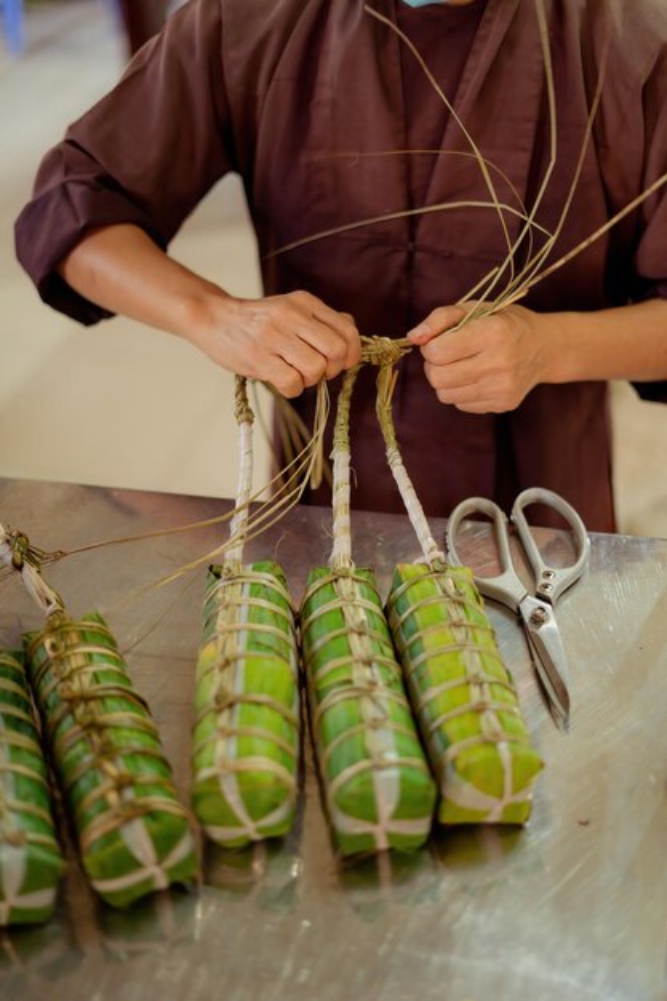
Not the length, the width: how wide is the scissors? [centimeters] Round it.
8
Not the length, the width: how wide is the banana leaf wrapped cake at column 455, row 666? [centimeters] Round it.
6
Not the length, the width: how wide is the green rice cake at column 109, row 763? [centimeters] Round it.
7
